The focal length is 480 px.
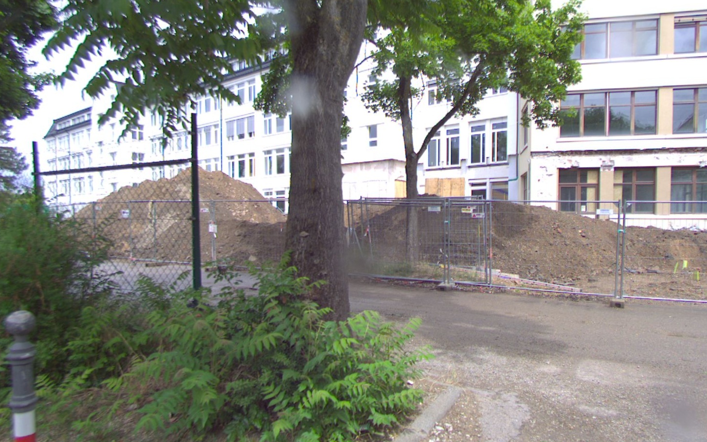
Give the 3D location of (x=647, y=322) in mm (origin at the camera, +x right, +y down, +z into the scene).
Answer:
(4805, 1595, 7774)

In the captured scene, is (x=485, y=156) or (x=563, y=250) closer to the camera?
(x=563, y=250)

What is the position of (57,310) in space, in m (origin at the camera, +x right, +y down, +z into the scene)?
(-2.54, 0.74, 4.16)

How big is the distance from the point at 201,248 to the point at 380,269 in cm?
907

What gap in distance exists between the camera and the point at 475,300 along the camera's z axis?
31.2 feet

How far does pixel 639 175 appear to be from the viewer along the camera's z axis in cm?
2662

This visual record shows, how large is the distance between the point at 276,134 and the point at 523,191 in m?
27.3

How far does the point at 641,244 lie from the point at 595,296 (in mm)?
8981

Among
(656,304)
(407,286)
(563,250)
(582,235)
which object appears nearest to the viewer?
(656,304)

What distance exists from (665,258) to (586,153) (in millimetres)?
11853

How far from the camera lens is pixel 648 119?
3423 centimetres

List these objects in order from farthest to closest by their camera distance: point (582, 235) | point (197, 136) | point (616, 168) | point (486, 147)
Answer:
point (486, 147)
point (616, 168)
point (582, 235)
point (197, 136)

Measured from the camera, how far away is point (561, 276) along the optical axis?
1353 cm

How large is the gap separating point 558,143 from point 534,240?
1457 cm

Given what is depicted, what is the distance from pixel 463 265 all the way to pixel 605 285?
11.2ft

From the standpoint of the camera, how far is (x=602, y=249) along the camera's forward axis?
15.7 metres

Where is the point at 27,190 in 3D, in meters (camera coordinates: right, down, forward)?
(-3.22, -0.29, 4.83)

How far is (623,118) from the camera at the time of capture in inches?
1274

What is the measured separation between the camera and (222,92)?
3.06 m

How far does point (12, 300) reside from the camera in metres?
3.65

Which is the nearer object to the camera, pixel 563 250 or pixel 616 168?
pixel 563 250

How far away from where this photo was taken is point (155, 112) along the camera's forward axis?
275 centimetres

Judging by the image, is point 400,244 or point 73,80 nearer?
point 73,80
